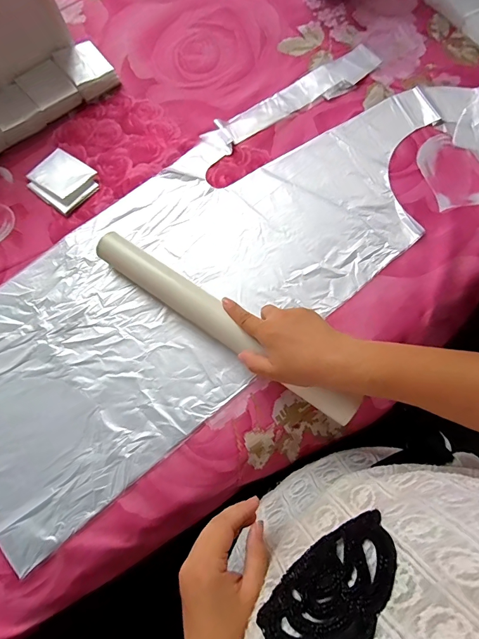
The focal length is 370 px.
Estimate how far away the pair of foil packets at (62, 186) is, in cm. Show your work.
Opposite edges: (41, 162), (87, 198)
True size ≈ 8.2 cm
Size in pixels = √((87 − 41)² + (198 − 162)²) = 58 px
Distance = focal length × true size / size in pixels = 370 × 8.2 / 58 = 52.3 cm
